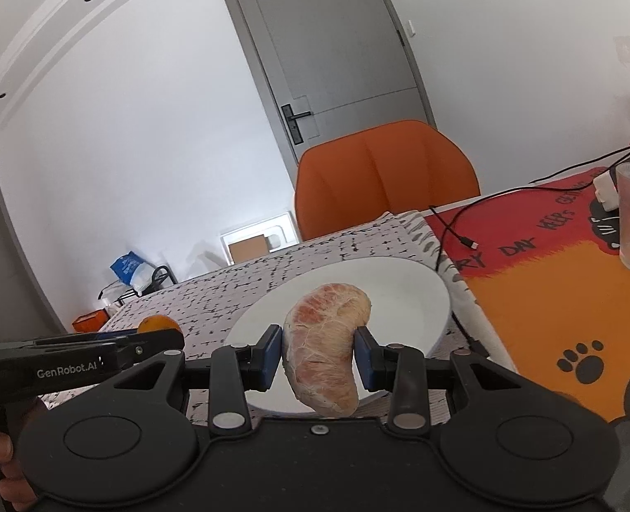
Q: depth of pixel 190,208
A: Its depth is about 6.0ft.
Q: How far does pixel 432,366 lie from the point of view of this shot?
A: I'd estimate 0.3ft.
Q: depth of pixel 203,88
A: Maybe 5.0ft.
